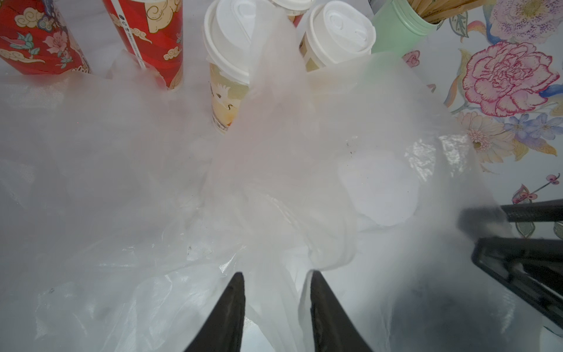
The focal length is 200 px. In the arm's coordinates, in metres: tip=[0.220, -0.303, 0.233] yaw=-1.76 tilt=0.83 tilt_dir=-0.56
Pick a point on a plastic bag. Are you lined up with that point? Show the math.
Plastic bag: at (133, 223)
Where the gripper would land if lowered vertically: (224, 250)
Gap right in the picture ≈ -0.119 m
Gap up in the picture ≈ 0.035 m
Picture right, in the arm's axes = (cos(yaw), sin(yaw)) = (cos(-1.76), sin(-1.76)) = (-0.188, -0.982)
Picture up, in the arm's axes = (-sin(yaw), cos(yaw)) = (0.982, -0.188)
Move = gap right × picture right + gap up × picture up = -0.119 × (-0.188, -0.982) + 0.035 × (0.982, -0.188) = (0.057, 0.110) m
Goal = tip + move = (0.220, -0.303) + (0.057, 0.110) = (0.277, -0.193) m
Length of the move = √(0.057² + 0.110²) = 0.124 m
Lined up (within 0.02 m)? 0.124 ≥ 0.02, so no
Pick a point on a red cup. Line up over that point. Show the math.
Red cup: at (147, 21)
Where the gripper would land if lowered vertically: (224, 250)
Gap right in the picture ≈ -0.107 m
Gap up in the picture ≈ 0.213 m
Picture right, in the arm's axes = (cos(yaw), sin(yaw)) = (cos(-1.76), sin(-1.76)) = (-0.188, -0.982)
Picture up, in the arm's axes = (-sin(yaw), cos(yaw)) = (0.982, -0.188)
Move = gap right × picture right + gap up × picture up = -0.107 × (-0.188, -0.982) + 0.213 × (0.982, -0.188) = (0.229, 0.065) m
Goal = tip + move = (0.220, -0.303) + (0.229, 0.065) = (0.449, -0.238) m
Length of the move = √(0.229² + 0.065²) = 0.238 m
Lined up before moving (within 0.02 m)? 0.238 ≥ 0.02, so no
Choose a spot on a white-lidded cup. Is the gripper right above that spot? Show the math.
White-lidded cup: at (339, 38)
Where the gripper would land if lowered vertically: (224, 250)
Gap right in the picture ≈ 0.087 m
Gap up in the picture ≈ 0.218 m
Picture right, in the arm's axes = (cos(yaw), sin(yaw)) = (cos(-1.76), sin(-1.76)) = (-0.188, -0.982)
Picture up, in the arm's axes = (-sin(yaw), cos(yaw)) = (0.982, -0.188)
Move = gap right × picture right + gap up × picture up = 0.087 × (-0.188, -0.982) + 0.218 × (0.982, -0.188) = (0.198, -0.126) m
Goal = tip + move = (0.220, -0.303) + (0.198, -0.126) = (0.418, -0.429) m
Length of the move = √(0.198² + (-0.126)²) = 0.235 m
Lined up (within 0.02 m)? 0.235 ≥ 0.02, so no
